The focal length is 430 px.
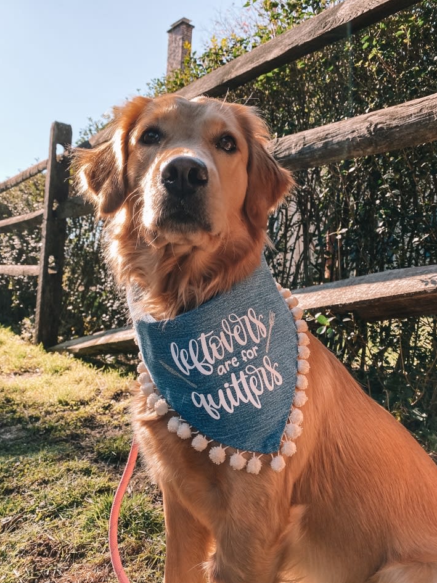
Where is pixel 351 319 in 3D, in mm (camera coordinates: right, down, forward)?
(787, 164, 2516)

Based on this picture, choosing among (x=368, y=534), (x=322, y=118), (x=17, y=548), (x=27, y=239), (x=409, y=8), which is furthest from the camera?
(x=27, y=239)

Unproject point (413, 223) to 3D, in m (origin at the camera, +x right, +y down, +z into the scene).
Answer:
(1.26, -0.44, 2.73)

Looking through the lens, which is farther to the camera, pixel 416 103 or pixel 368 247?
pixel 368 247

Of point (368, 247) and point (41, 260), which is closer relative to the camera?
point (368, 247)

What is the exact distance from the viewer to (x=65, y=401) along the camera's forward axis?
3.58 meters

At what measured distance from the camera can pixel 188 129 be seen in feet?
6.16

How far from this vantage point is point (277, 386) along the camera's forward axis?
151 cm

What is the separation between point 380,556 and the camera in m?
1.46

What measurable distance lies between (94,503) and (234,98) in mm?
3208

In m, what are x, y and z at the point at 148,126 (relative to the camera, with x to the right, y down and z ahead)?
(-0.32, -0.75, 1.92)

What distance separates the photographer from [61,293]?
17.3 ft

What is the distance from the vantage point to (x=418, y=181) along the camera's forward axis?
2.71 metres

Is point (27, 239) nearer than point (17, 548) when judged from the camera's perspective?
No

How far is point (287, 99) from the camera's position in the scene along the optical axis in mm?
3526

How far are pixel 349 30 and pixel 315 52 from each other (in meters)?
0.78

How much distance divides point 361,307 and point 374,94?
1.57 meters

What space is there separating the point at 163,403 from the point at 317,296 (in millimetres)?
1366

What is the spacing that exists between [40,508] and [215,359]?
1.44 meters

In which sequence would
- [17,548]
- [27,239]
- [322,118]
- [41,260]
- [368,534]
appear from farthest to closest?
[27,239] > [41,260] > [322,118] > [17,548] > [368,534]

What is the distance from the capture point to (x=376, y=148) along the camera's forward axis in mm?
2221

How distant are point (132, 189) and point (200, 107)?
488mm

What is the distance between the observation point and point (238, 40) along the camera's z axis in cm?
406
